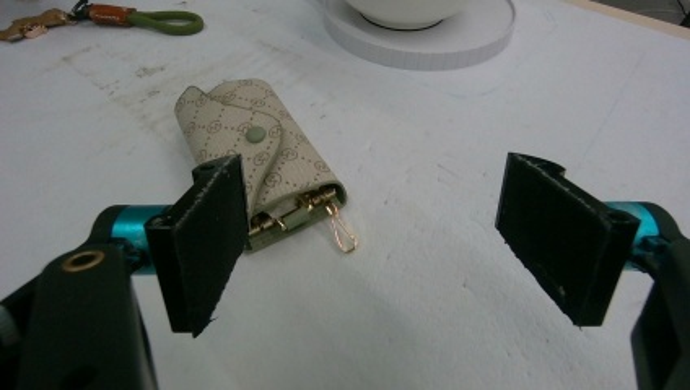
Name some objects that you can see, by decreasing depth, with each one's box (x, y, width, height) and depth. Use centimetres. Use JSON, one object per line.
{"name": "green cord keychain", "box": [0, 0, 203, 42], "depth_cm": 31.4}
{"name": "beige key holder wallet", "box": [174, 80, 182, 172], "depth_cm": 16.8}

